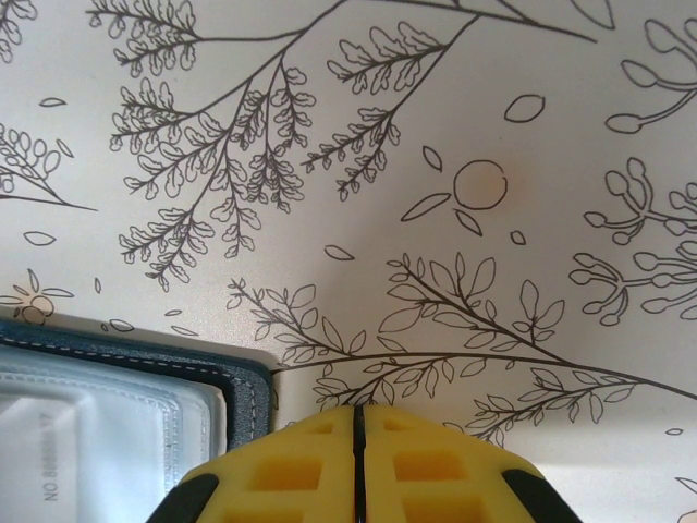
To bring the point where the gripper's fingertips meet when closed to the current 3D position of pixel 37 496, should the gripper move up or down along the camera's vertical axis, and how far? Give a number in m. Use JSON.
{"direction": "down", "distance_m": 0.020}

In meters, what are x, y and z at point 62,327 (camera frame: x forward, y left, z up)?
(0.092, 0.063, -0.014)

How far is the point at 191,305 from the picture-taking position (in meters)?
0.087

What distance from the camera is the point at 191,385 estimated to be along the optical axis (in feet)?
0.292

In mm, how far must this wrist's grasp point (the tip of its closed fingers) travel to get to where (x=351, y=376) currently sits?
13

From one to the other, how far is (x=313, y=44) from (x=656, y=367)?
86 mm

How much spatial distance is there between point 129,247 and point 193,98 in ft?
0.106

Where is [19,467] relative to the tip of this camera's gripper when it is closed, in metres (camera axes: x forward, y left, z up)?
(0.005, 0.079, -0.012)

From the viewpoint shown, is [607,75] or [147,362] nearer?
[607,75]

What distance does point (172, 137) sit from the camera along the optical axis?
0.249 feet

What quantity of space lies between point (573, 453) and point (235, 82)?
99 mm

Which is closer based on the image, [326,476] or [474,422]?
[326,476]

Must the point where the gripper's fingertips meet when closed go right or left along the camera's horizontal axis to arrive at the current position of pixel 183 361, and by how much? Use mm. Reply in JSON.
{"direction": "left", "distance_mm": 37}

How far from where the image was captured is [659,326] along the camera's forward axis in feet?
0.255

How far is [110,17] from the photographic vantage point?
7.0cm

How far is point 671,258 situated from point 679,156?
18 millimetres

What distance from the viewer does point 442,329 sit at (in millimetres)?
83

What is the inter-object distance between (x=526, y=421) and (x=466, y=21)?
0.249 feet

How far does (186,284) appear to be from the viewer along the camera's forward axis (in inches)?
3.36

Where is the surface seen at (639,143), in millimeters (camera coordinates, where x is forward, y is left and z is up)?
(68, -47, 19)

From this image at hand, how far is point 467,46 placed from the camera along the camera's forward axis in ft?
0.217

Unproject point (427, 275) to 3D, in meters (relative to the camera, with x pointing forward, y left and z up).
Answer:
(0.079, -0.014, -0.003)

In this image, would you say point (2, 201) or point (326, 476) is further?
point (2, 201)

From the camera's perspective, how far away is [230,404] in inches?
3.59

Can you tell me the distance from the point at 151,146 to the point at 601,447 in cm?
10.7
